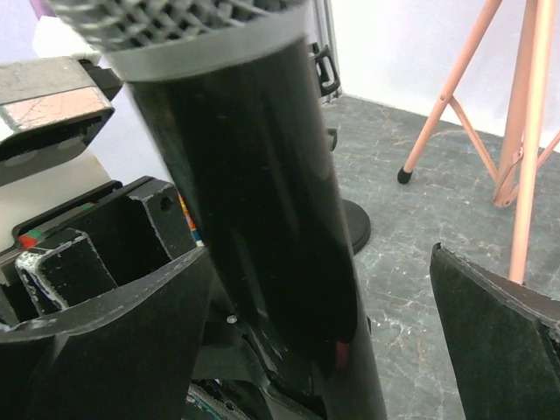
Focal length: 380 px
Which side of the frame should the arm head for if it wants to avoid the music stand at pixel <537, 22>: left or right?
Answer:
Left
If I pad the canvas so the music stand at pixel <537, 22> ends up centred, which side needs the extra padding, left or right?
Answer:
Right
